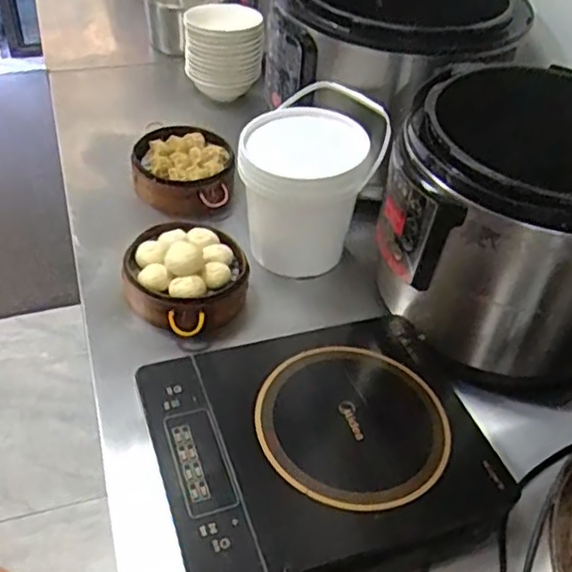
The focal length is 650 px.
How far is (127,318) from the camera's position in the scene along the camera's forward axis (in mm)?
878

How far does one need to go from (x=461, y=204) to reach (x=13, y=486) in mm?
1365

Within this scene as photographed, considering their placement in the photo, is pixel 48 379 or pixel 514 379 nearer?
pixel 514 379

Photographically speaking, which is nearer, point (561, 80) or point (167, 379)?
point (167, 379)

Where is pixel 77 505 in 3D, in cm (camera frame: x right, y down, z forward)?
(-49.1, 51.6, 152.3)

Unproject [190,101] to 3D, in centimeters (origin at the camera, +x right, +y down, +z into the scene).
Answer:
(-20.2, -39.0, 138.7)

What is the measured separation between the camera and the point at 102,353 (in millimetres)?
845

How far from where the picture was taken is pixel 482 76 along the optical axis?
2.723 feet

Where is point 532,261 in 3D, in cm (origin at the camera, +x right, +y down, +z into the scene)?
(28.3, -2.8, 74.8)

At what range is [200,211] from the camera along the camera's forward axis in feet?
3.548

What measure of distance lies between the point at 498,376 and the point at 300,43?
553 millimetres

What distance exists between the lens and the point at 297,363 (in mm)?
773

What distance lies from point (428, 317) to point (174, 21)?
1.006 metres

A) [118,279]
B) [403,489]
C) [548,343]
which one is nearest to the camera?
[403,489]

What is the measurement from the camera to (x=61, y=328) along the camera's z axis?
76.20 inches

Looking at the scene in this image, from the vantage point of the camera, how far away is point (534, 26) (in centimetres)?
102.0

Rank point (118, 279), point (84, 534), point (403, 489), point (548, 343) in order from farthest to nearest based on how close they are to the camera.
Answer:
point (84, 534), point (118, 279), point (548, 343), point (403, 489)

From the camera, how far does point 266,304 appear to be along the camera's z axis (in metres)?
0.925

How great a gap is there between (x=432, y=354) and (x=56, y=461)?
1100 mm

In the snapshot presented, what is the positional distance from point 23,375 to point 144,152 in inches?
34.77

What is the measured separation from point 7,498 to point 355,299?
110.3 cm

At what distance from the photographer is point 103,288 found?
2.977ft

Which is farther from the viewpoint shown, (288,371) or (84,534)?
(84,534)
